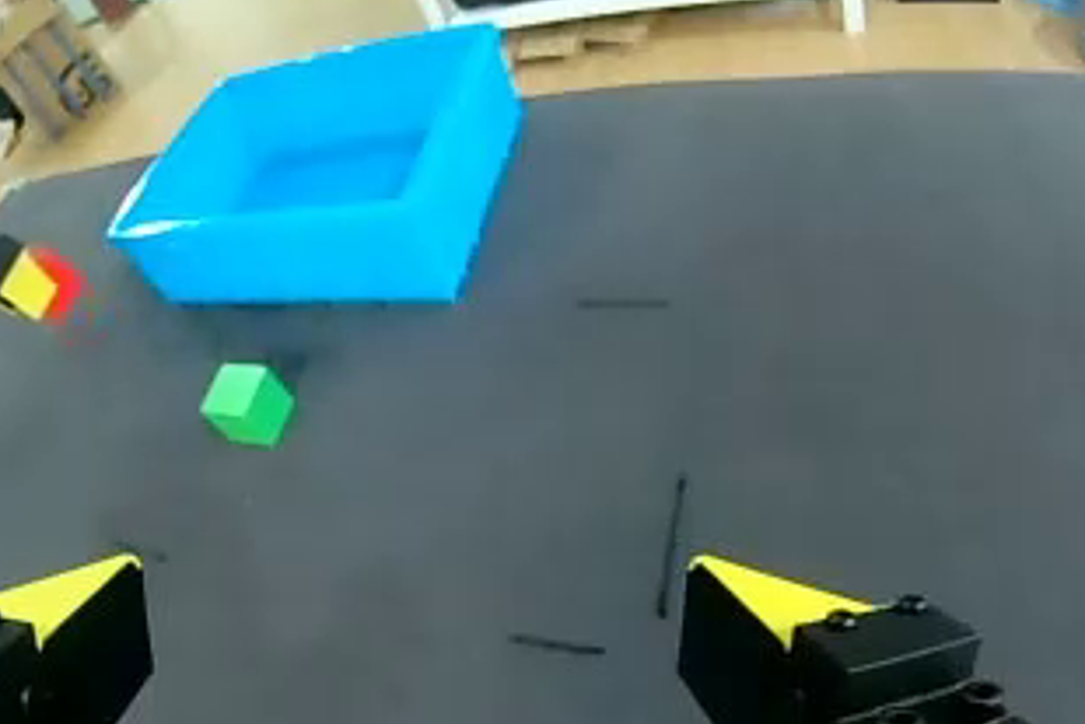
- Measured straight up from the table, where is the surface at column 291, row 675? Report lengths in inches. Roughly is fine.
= 0
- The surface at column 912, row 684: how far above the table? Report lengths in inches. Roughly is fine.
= 7
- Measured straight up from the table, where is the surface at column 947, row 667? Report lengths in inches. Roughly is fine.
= 7
